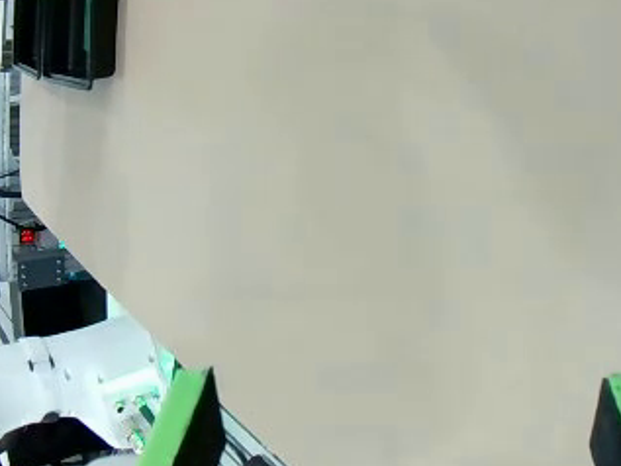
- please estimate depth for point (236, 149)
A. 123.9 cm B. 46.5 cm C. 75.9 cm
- B.
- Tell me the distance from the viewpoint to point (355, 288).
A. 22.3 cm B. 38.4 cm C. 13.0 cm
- B.
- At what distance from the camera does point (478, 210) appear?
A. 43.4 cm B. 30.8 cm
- B.
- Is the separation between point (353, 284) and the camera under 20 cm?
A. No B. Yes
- A.
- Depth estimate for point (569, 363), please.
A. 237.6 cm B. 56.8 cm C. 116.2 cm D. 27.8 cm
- D.
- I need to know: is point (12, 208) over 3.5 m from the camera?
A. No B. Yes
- A.
